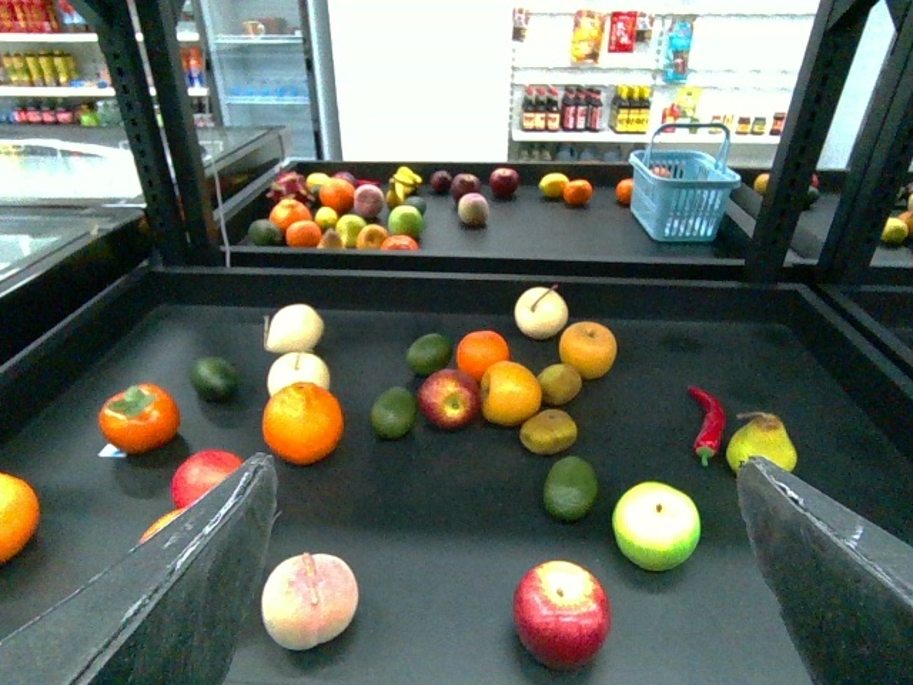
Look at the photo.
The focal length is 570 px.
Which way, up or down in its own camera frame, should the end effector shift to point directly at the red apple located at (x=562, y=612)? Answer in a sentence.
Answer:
From the wrist cam's viewpoint, getting the tool on the red apple located at (x=562, y=612) means going down.
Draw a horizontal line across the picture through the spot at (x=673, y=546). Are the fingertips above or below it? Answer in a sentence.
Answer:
The fingertips appear above the spot at (x=673, y=546) in the picture.
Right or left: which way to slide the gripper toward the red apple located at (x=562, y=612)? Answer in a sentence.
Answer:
From the hand's current position, the red apple located at (x=562, y=612) is to the right.
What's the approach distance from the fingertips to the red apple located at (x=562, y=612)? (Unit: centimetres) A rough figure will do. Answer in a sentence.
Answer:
Measured along the approach axis, the fingertips are short of the red apple located at (x=562, y=612) by 22 centimeters.
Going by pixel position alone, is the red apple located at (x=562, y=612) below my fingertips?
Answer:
Yes.
